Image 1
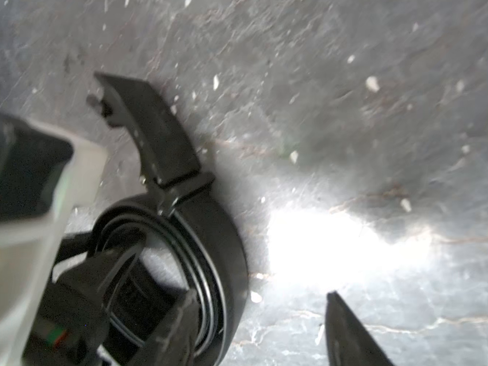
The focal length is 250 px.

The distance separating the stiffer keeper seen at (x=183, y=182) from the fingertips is 8 cm.
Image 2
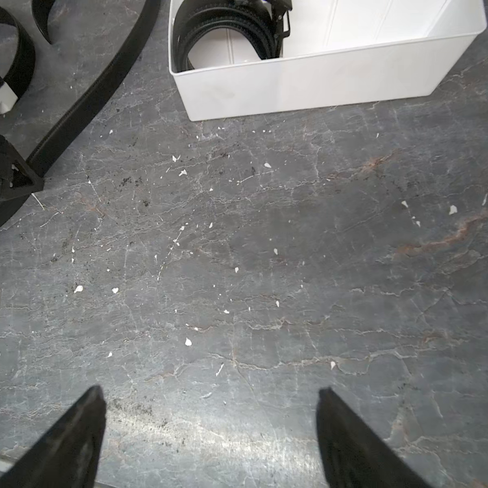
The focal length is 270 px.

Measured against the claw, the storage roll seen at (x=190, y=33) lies left.
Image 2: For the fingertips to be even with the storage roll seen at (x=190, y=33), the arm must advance 30 cm.
